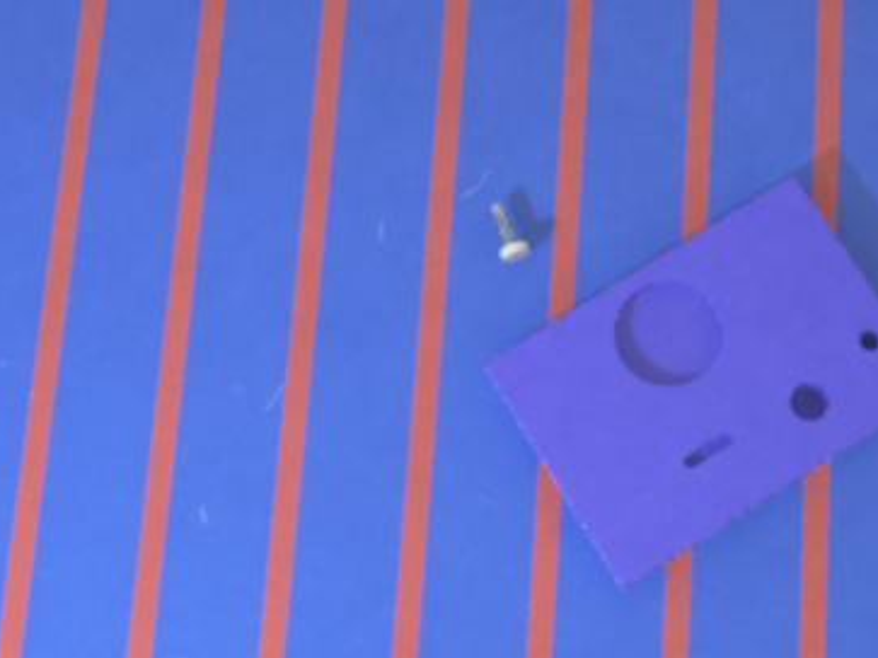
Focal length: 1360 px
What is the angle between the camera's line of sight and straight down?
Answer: About 17 degrees
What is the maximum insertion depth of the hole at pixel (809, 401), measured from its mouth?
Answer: About 12 mm
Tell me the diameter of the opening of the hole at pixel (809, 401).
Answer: About 16 mm
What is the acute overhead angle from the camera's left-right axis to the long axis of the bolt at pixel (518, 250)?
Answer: About 70 degrees
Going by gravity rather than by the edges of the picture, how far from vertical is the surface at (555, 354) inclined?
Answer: About 90 degrees
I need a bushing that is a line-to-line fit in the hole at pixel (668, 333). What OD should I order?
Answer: About 45 mm
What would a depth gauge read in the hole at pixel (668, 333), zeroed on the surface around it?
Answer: About 5 mm
